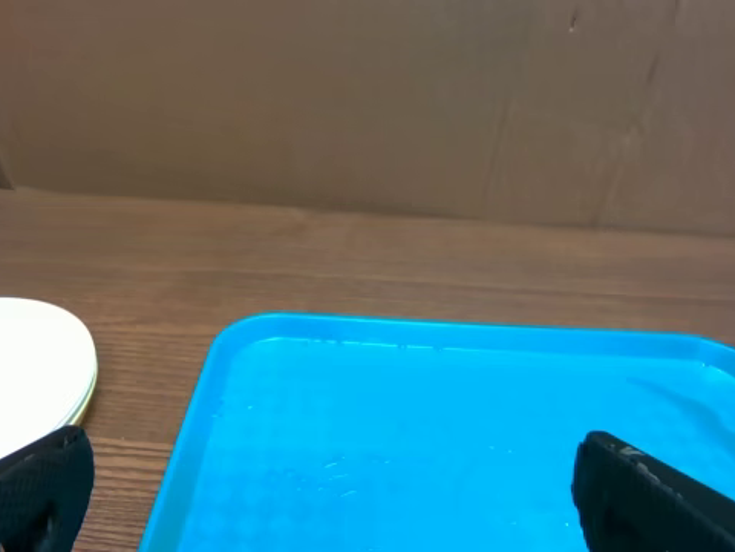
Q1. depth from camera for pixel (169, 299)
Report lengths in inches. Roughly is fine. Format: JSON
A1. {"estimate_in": 16}

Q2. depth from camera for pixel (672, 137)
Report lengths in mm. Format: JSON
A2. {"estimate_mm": 575}

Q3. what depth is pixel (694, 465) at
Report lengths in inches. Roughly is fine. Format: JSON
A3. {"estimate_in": 12}

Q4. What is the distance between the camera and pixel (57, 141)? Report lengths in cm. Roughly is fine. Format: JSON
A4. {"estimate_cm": 61}

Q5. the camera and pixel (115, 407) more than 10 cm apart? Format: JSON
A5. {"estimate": true}

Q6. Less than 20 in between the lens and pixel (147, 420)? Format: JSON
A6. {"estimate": true}

